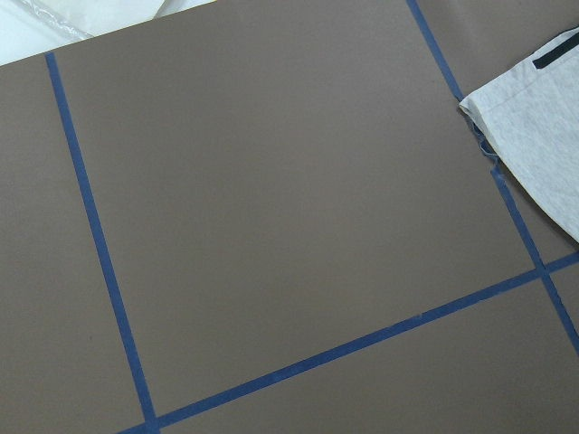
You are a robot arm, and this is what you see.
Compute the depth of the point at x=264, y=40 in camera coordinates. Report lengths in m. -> The point at x=264, y=40 sits about 0.467 metres away.
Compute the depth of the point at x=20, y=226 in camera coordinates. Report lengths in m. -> The point at x=20, y=226 sits about 0.417 metres away.
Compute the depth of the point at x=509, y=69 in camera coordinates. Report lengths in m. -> The point at x=509, y=69 sits about 0.466 metres away.
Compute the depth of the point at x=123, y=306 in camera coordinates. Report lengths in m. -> The point at x=123, y=306 sits about 0.403 metres away.
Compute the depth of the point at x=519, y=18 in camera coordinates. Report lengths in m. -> The point at x=519, y=18 sits about 0.481 metres away.
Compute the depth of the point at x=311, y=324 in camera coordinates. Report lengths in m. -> The point at x=311, y=324 sits about 0.404 metres away.
